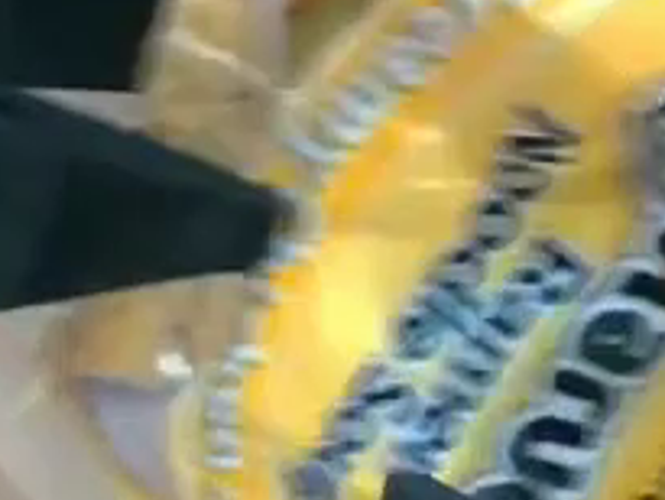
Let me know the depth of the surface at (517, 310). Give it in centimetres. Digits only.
13.7
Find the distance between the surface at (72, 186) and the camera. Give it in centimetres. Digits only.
13.6
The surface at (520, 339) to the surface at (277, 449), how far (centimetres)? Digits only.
3.6
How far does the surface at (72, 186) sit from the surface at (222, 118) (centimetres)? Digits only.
2.7
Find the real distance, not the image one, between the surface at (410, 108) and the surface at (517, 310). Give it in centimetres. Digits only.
2.8
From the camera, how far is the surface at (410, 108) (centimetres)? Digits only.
14.0
